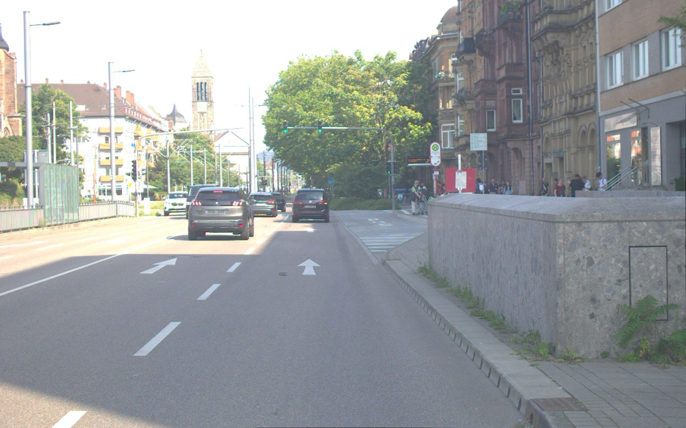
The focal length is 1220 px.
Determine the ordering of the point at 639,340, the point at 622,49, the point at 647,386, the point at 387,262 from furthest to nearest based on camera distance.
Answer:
1. the point at 622,49
2. the point at 387,262
3. the point at 639,340
4. the point at 647,386

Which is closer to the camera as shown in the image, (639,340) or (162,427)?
(162,427)

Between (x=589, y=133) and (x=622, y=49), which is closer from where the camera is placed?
(x=622, y=49)

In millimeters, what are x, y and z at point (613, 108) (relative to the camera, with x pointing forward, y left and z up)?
(55265, -12322, 4517)

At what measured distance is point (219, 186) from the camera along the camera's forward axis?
37.1 meters

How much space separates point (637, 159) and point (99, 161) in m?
28.3

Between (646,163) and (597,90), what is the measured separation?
8.25 meters

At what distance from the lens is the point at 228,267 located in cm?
2430

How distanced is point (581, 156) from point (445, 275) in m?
42.3

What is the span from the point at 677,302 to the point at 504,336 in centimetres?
225

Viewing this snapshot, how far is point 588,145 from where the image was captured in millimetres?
60080

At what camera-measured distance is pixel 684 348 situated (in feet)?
32.4

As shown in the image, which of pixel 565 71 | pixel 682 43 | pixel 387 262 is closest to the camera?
pixel 387 262

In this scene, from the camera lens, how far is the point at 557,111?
68383mm

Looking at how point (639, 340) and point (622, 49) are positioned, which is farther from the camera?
point (622, 49)

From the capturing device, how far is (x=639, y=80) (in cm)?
5070

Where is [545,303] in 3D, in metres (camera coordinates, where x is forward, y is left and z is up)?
(11.00, -1.84, -0.84)

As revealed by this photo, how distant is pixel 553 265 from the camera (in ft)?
34.9

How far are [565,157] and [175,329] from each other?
173 ft

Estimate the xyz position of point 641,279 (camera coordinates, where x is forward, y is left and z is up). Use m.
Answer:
(10.07, -2.47, -0.57)

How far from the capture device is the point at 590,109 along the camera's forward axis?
193 ft

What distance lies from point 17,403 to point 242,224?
90.2 feet

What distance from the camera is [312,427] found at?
8032mm
